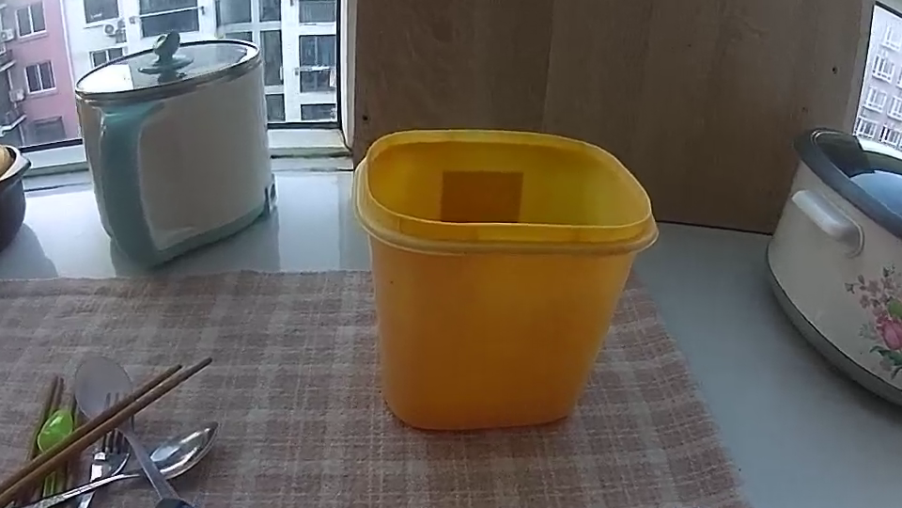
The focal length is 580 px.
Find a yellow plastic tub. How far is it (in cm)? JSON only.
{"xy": [502, 290], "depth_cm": 25.8}
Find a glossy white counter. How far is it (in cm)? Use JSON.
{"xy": [844, 487], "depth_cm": 31.2}
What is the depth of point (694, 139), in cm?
51.3
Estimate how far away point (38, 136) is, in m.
0.593
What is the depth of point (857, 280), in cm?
33.8
